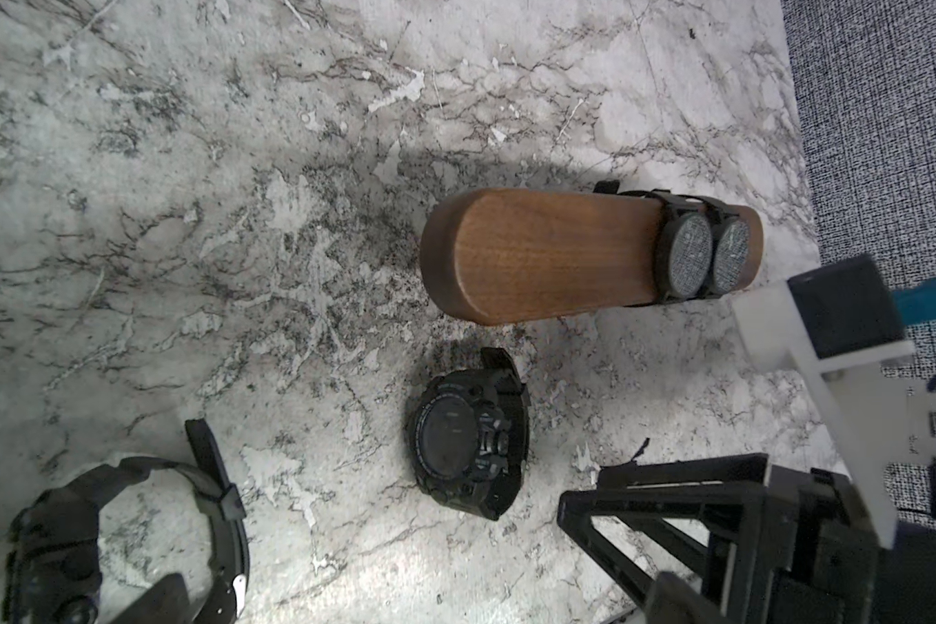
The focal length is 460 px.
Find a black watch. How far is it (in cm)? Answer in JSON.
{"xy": [472, 415], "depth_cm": 20.7}
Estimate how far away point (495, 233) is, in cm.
16.8
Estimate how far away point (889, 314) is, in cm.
15.5
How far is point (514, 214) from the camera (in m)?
0.17
